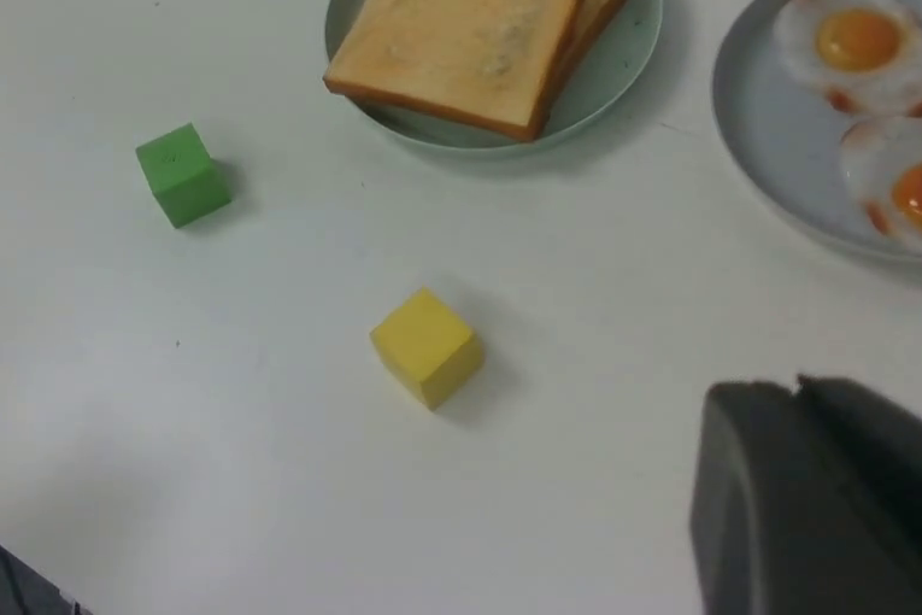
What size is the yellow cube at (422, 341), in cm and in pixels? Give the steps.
True size ~ 4.7 cm
Endpoints: (393, 311), (462, 383)
Size in pixels = sqrt((462 - 393)**2 + (383 - 311)**2) = 100 px
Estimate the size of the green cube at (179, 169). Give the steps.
True size ~ 4.8 cm
Endpoints: (163, 136), (203, 216)
Size in pixels = sqrt((203 - 163)**2 + (216 - 136)**2) = 89 px
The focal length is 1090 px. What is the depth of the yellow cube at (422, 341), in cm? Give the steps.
Distance = focal length * true size / size in pixels = 1090 * 4.7 / 100 = 51.2 cm
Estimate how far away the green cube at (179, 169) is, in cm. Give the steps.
Distance = focal length * true size / size in pixels = 1090 * 4.8 / 89 = 58.8 cm
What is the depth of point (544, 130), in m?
0.578
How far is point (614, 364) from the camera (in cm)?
50.5
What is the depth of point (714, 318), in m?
0.507
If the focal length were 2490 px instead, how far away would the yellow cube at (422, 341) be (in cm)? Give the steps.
Distance = focal length * true size / size in pixels = 2490 * 4.7 / 100 = 117.0 cm
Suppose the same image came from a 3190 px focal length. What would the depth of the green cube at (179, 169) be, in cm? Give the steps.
Distance = focal length * true size / size in pixels = 3190 * 4.8 / 89 = 172.0 cm
